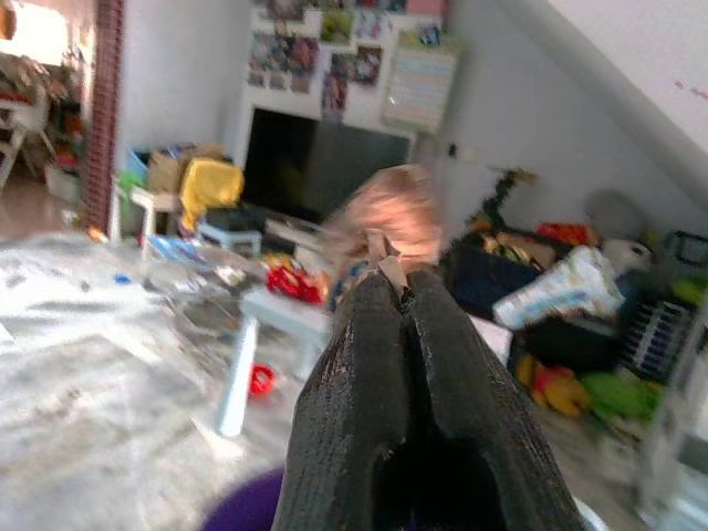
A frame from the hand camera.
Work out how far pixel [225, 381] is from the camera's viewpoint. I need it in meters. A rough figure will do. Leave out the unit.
1.56
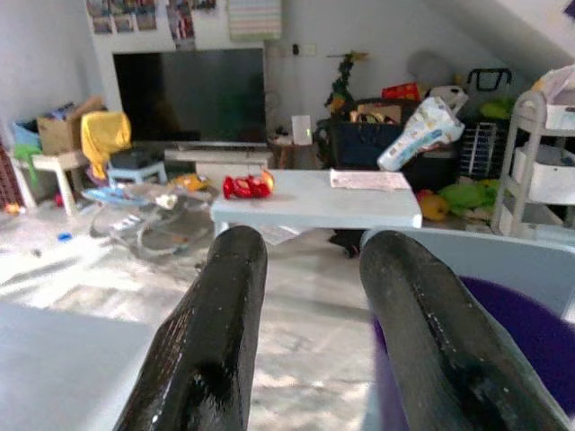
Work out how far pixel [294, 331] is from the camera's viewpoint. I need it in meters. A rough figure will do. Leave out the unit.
1.31
